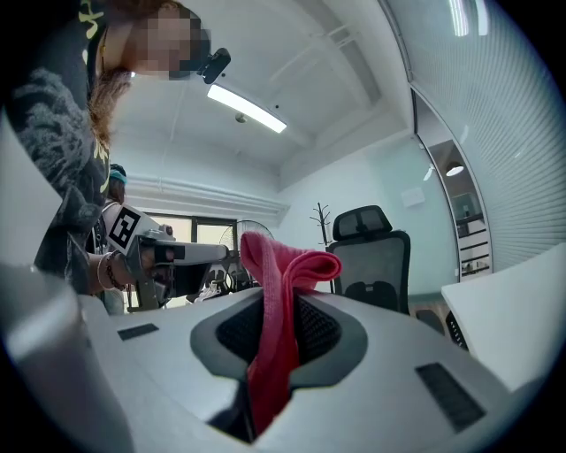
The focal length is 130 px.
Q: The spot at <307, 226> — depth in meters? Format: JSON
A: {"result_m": 2.63}
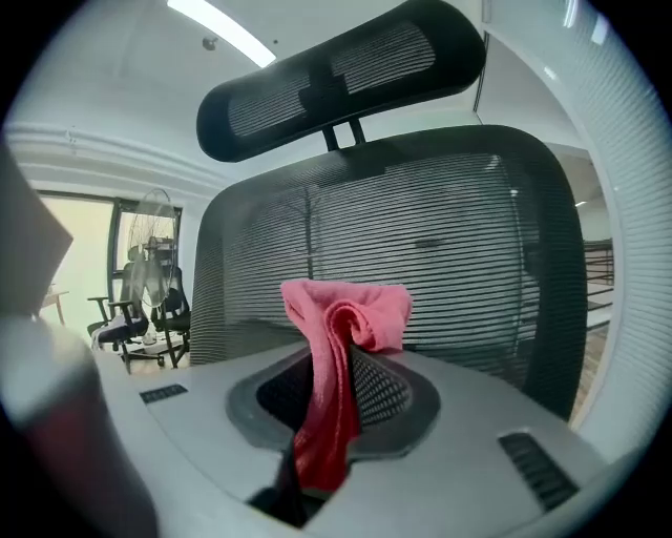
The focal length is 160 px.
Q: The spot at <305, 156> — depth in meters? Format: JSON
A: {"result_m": 1.83}
